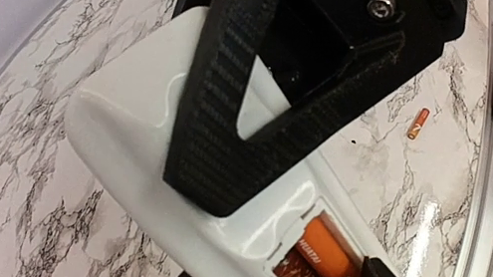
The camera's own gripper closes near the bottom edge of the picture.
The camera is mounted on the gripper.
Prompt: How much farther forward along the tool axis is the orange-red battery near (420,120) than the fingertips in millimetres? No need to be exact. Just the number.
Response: 266

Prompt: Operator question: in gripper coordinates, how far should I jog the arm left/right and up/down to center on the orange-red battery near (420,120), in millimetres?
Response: right 159 and down 83

